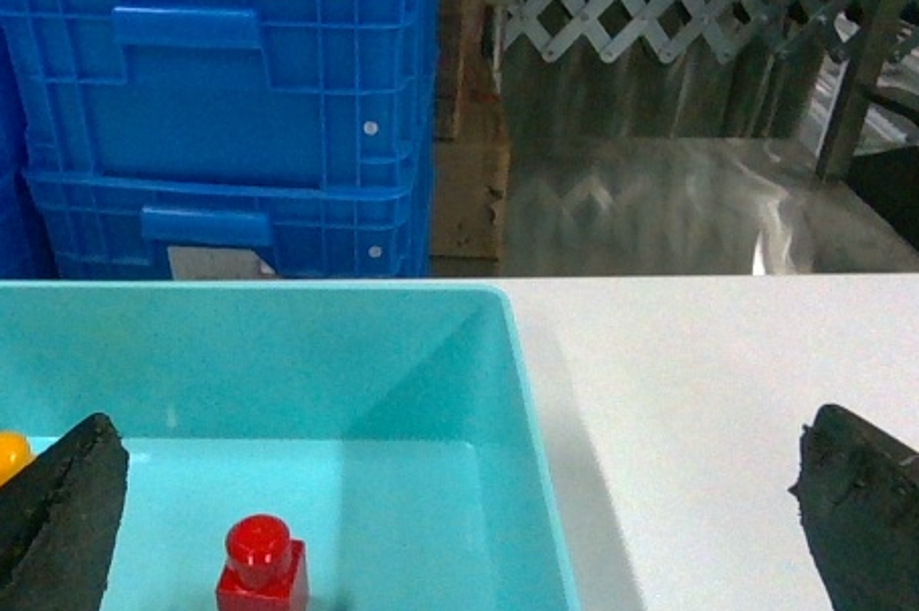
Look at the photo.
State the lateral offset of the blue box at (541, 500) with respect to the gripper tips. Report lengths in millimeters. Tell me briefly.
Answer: From here, 43 mm to the right.
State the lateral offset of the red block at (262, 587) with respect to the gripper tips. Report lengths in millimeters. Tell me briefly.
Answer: From here, 63 mm to the left.
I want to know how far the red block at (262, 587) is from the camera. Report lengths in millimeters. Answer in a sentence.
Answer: The red block at (262, 587) sits about 328 mm away.
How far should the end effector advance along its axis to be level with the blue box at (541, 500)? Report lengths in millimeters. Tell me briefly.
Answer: About 133 mm, forward only.
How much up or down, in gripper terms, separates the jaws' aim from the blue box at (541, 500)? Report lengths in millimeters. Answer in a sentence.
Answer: You need 153 mm down.
